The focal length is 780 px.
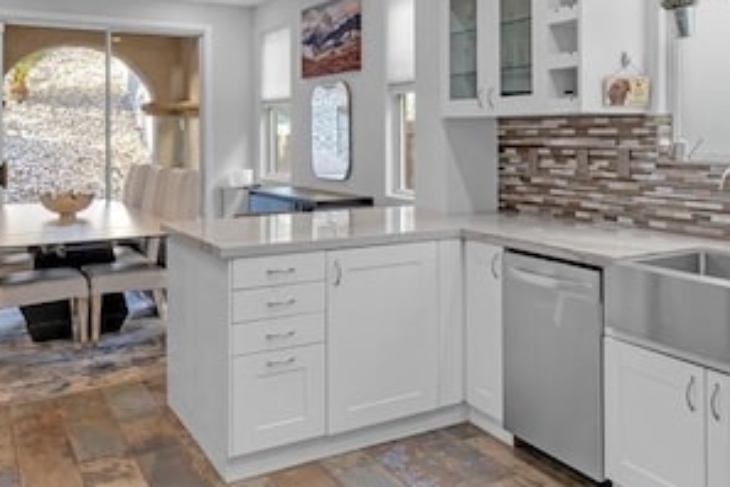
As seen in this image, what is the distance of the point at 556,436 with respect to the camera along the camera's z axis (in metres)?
2.79

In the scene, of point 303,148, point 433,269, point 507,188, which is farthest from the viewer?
point 303,148

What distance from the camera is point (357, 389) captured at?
3146 mm

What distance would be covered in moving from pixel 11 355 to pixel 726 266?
12.9ft

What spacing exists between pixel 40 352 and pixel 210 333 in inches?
83.8

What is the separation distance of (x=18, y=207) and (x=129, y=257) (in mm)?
1400

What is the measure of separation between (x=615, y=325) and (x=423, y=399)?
104 cm

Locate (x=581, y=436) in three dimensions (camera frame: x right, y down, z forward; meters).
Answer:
(0.74, 0.65, 2.67)

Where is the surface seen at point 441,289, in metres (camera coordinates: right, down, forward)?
(0.33, 0.18, 3.25)

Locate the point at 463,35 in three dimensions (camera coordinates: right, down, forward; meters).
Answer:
(0.47, -0.99, 3.60)

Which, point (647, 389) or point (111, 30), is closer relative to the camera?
point (647, 389)

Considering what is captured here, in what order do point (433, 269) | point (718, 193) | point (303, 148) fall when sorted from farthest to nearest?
point (303, 148)
point (433, 269)
point (718, 193)

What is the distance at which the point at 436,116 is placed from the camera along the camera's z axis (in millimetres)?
3860

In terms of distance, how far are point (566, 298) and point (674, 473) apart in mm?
647

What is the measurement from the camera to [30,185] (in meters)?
7.13

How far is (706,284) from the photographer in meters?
2.09

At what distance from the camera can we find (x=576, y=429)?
2.69 m

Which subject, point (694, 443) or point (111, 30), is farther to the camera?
point (111, 30)

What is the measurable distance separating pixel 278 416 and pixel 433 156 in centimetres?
153

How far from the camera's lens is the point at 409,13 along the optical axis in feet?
16.6

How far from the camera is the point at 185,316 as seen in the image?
11.1ft

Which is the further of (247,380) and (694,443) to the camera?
(247,380)

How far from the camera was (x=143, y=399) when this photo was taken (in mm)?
3907
